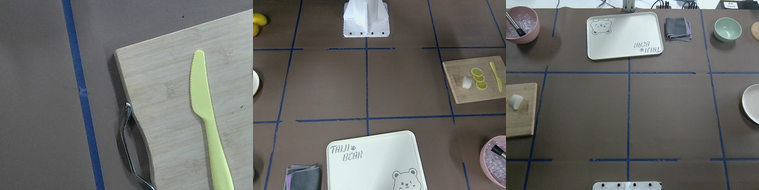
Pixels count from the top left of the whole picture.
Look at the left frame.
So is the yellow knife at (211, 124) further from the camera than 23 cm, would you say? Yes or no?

Yes.

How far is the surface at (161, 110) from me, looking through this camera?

35.1 cm.

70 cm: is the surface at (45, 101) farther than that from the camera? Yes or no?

No.

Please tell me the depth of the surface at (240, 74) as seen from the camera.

36.4 cm.

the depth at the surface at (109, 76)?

35.6 cm.

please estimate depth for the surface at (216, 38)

36.2 cm.

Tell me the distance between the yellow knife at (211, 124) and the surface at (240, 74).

6.9 cm.

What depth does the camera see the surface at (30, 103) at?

34.1 cm.

